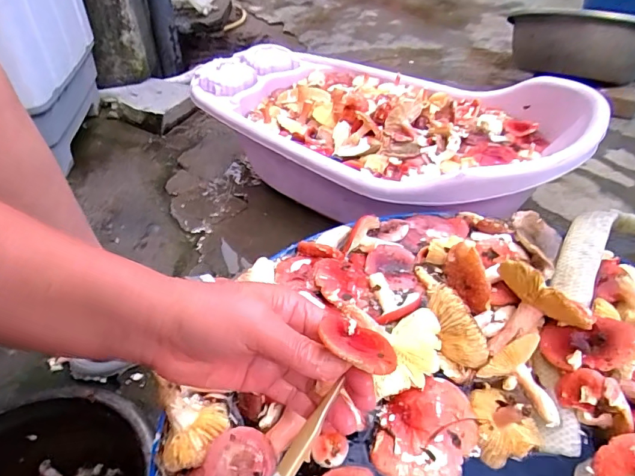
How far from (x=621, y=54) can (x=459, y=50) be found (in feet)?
2.199

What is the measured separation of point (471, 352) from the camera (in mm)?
408

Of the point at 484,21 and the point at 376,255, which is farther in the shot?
the point at 484,21

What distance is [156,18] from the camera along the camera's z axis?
54.91 inches

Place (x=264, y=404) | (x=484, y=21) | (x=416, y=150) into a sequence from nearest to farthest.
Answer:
(x=264, y=404)
(x=416, y=150)
(x=484, y=21)

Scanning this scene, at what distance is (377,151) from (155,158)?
0.627 meters

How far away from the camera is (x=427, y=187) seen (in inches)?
25.40

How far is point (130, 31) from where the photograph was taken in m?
1.308

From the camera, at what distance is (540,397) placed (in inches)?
15.48

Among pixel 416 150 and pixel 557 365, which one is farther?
pixel 416 150

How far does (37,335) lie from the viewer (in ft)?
0.916

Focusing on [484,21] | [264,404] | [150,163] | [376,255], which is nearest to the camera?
[264,404]

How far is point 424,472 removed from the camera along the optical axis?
0.352 meters

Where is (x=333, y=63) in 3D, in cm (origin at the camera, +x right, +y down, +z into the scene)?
(4.1, -44.8, 113.1)

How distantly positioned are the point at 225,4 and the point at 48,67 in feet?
3.987

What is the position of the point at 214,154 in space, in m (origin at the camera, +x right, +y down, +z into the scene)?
(-0.269, -0.217, 1.149)

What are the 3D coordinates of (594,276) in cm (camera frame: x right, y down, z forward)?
(31.1, 4.4, 49.5)

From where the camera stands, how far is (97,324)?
28.0cm

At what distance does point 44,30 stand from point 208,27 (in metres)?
0.757

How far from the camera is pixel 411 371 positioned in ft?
1.309

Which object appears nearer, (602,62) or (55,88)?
(55,88)

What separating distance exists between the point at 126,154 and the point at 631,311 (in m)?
1.120

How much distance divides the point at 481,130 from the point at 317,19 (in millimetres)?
1576
